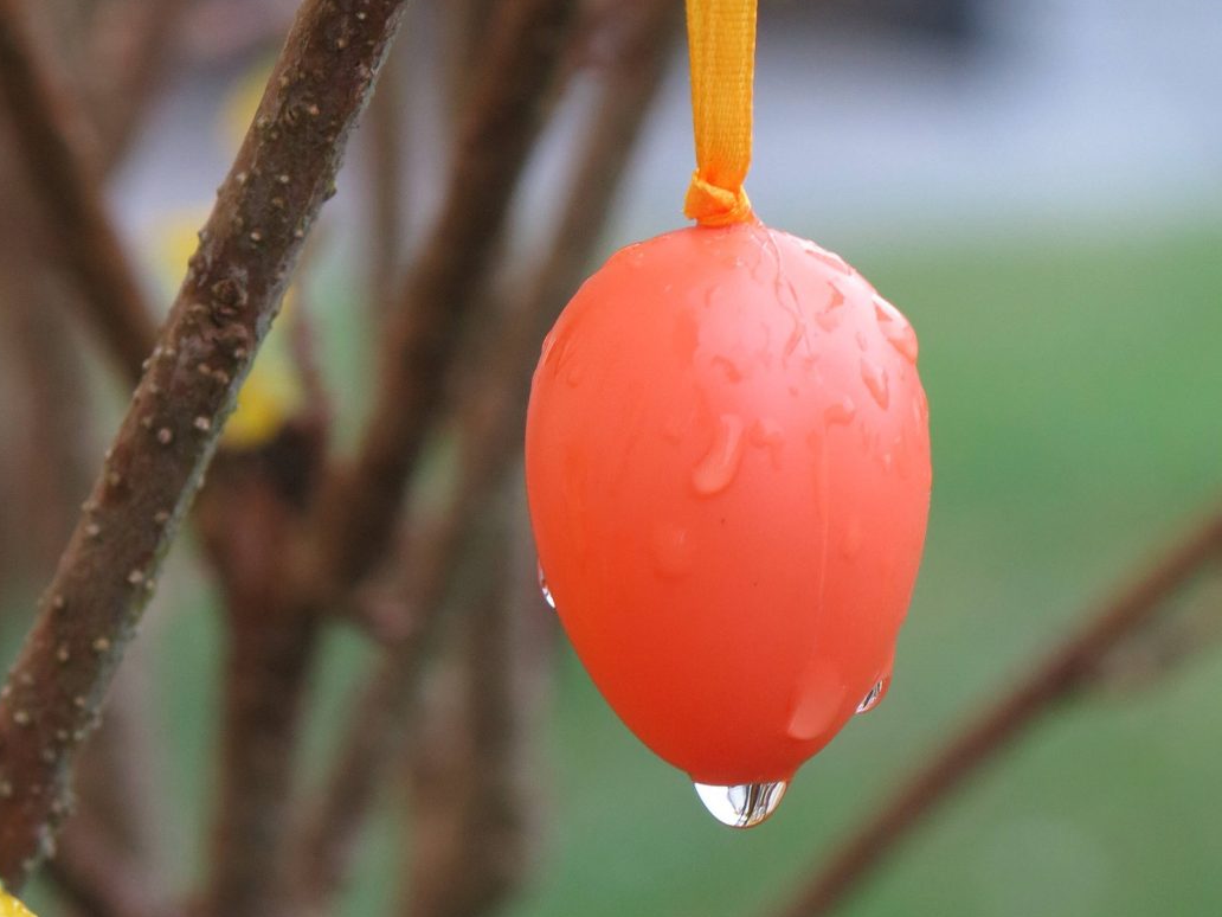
1. How wide is the orange plastic egg where the fingers would close on it?
Options: 2.1 in | 1.2 in
1.2 in
2. How long is the orange plastic egg please?
Options: 1.7 in | 4.9 in | 1.0 in | 2.9 in
1.7 in
3. Quick one: depth of the orange plastic egg?
Options: 4.4 in | 7.0 in
7.0 in
